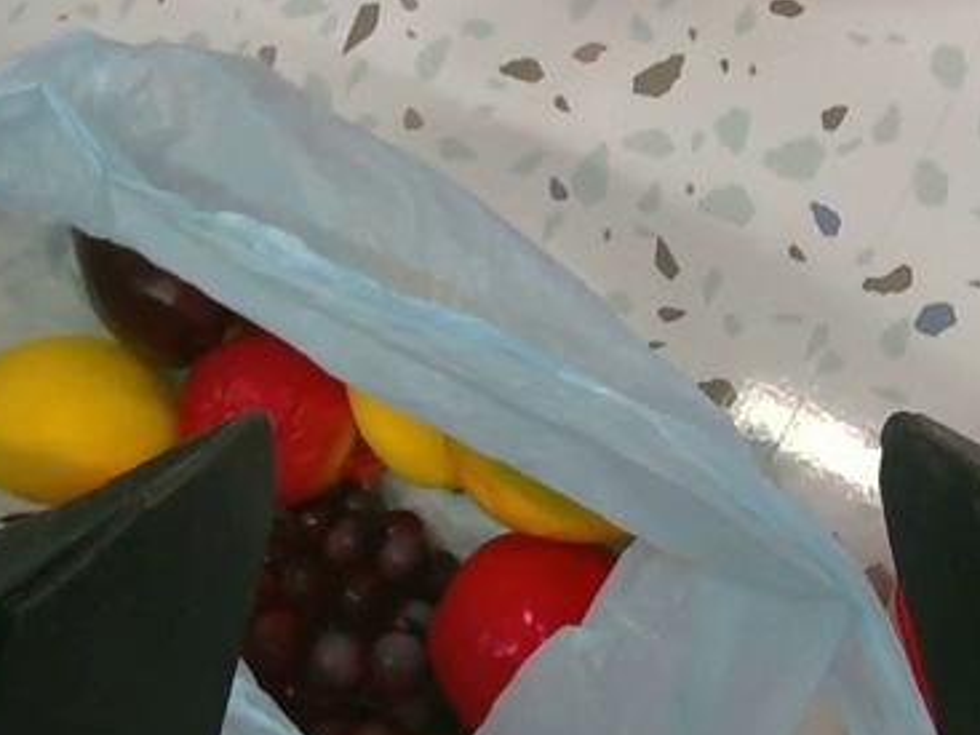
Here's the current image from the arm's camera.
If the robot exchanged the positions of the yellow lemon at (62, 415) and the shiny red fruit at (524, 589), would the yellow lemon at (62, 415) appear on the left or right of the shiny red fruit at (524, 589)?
Right.
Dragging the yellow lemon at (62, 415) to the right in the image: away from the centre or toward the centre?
Toward the centre.
